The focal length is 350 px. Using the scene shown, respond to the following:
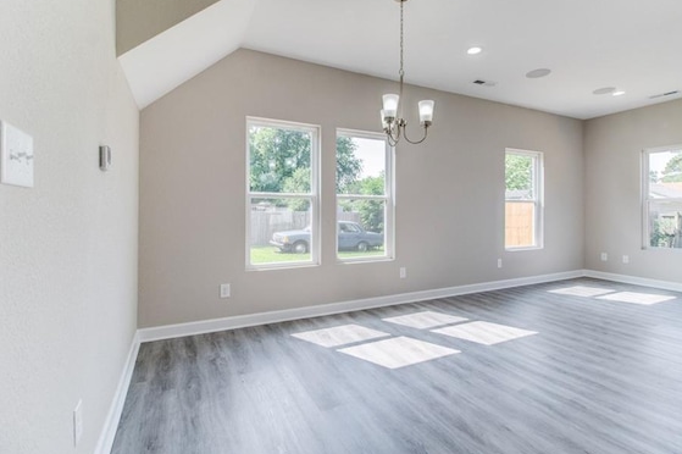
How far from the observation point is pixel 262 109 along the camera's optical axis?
368 centimetres

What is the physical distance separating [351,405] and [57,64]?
7.08 feet

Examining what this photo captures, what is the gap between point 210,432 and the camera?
191 cm

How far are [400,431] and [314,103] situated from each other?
3310 millimetres

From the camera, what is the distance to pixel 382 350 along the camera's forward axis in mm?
2994

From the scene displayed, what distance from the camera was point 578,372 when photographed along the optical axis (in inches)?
100

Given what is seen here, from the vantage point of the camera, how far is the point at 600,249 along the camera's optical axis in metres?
6.10

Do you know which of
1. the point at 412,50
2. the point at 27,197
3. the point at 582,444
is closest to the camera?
the point at 27,197

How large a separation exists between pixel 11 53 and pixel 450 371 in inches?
111

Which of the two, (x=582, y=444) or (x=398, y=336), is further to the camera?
(x=398, y=336)

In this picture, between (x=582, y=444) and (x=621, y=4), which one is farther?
(x=621, y=4)

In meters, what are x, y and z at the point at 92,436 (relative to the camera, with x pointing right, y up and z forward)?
(-1.08, -0.91, 1.55)

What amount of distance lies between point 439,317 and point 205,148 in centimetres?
308

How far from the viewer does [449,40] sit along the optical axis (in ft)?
10.9

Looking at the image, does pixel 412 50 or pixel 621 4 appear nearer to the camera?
pixel 621 4

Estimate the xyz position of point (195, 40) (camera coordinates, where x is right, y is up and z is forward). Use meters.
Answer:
(-1.06, 1.37, 2.55)

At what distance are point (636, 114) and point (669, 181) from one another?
1215 mm

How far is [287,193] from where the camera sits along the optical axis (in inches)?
152

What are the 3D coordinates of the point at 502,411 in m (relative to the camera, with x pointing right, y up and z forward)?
(0.97, -1.11, 2.07)

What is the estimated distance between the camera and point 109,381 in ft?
6.25

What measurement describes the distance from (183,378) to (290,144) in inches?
98.5

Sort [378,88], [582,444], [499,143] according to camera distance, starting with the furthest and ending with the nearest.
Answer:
[499,143]
[378,88]
[582,444]

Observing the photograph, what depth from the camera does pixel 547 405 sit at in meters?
2.12
